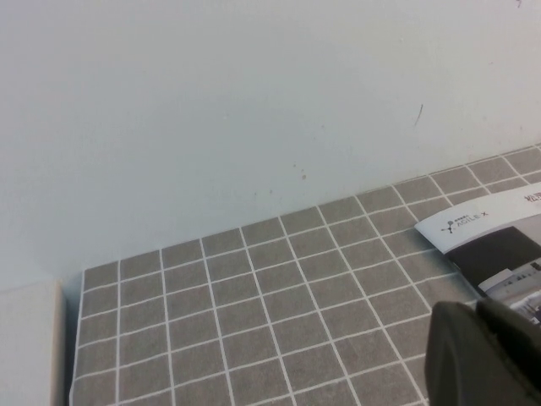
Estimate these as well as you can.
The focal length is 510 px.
Q: What's the distance to point [521, 39] from the camera position? Reply in plain English.
A: About 0.602m.
Q: Could you estimate how far point [500, 92] is from the camera? Reply in plain English.
A: I'd estimate 0.640m.
Q: Guess how far point [392, 299] is from the lens. Reply in plain English.
A: Close to 0.518m.
Q: Which is the far one, point [352, 185] or point [70, 342]? Reply in plain English.
A: Point [352, 185], by depth.
Q: Depth reading at point [128, 239]? Reply in plain English.
A: I'd estimate 0.626m.
Q: Depth of point [115, 227] from the viewer? Reply in plain English.
A: I'd say 0.610m.
